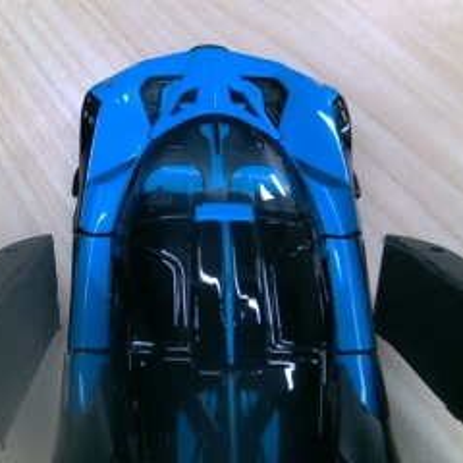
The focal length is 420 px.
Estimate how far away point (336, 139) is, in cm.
8.4
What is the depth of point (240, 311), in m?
0.070
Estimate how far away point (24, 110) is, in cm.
13.3
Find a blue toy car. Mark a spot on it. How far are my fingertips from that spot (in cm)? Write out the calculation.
Where the fingertips would meet: pixel (212, 255), depth ≈ 11.2 cm
Blue toy car: pixel (222, 371), depth ≈ 6.8 cm
Forward = object depth - fingertip depth = 6.8 - 11.2 = -4.4 cm
Right of the fingertips ≈ -0.2 cm
Down from the fingertips ≈ 1.6 cm
Total distance = √(forward² + right² + down²) = √((-4.4)² + (-0.2)² + 1.6²) = 4.7 cm
